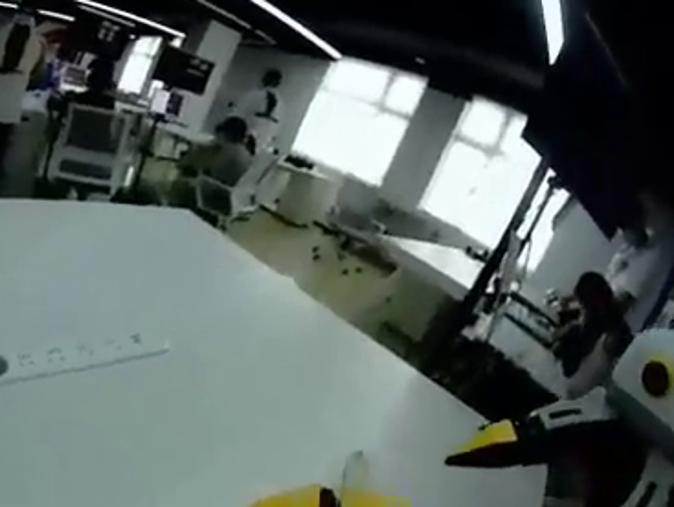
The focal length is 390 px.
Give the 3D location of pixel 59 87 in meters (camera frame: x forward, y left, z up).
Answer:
(2.357, 2.203, 1.442)

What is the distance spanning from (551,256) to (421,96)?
8.902ft

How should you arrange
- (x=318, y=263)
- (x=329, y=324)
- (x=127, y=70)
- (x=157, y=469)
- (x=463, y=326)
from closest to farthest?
(x=157, y=469)
(x=329, y=324)
(x=463, y=326)
(x=318, y=263)
(x=127, y=70)

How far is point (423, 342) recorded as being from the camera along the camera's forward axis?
310.6cm

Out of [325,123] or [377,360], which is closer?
[377,360]

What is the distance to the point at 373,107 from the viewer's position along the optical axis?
17.422ft

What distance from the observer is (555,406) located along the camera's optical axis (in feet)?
0.729

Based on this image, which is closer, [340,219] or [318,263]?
[318,263]

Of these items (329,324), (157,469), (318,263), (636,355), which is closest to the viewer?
(636,355)

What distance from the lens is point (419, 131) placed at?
16.451ft

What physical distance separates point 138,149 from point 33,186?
151.2cm

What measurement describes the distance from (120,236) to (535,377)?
96.6 centimetres

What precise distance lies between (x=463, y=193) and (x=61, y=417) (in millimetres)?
4925

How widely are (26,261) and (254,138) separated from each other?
8.752ft

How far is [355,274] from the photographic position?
424.3cm

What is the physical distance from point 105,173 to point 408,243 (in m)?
2.118

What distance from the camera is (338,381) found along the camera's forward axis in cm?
61.2

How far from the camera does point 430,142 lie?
194.65 inches

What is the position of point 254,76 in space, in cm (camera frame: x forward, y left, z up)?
(613.1, 138.6, 308.9)

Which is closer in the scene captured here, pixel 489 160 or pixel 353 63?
pixel 489 160

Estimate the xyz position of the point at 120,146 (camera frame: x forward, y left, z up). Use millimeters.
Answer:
(2222, 1410, 752)

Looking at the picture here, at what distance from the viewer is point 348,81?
216.28 inches

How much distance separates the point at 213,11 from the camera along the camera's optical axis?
5.205 metres
